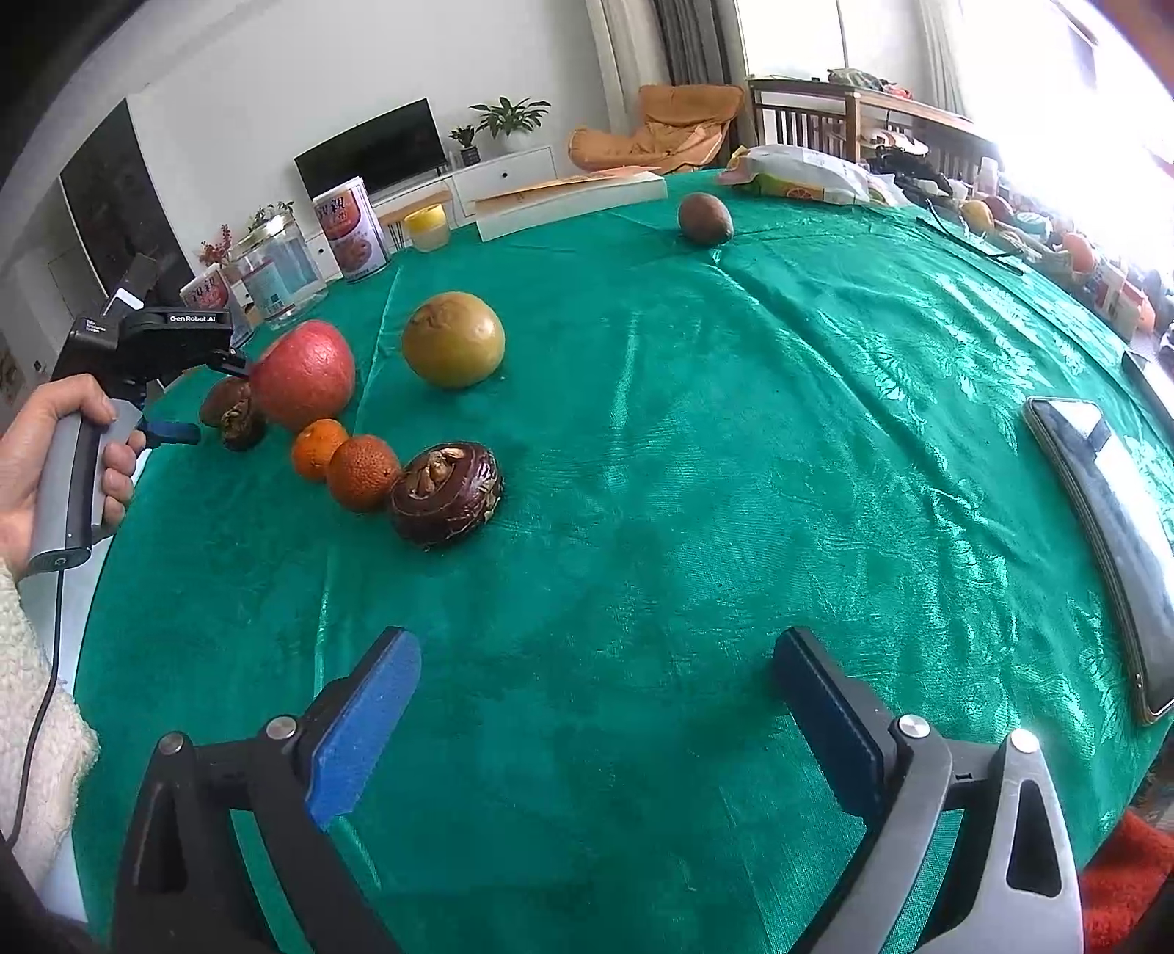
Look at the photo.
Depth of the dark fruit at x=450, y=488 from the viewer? 15 centimetres
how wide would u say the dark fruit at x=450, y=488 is 4 centimetres
